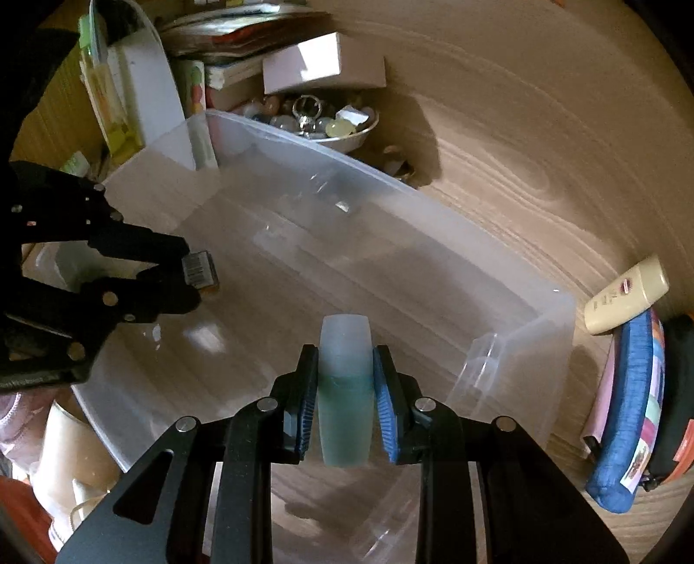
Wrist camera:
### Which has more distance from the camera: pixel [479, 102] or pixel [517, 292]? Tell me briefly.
The more distant is pixel [479, 102].

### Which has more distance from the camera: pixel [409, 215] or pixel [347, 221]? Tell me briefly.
The more distant is pixel [347, 221].

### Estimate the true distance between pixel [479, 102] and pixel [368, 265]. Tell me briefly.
About 15.6 centimetres.

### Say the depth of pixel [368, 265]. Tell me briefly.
17.7 centimetres or so.

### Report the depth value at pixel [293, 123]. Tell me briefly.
It's roughly 15.9 centimetres from the lens.

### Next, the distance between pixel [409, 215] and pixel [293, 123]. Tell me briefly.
About 10.8 centimetres apart.

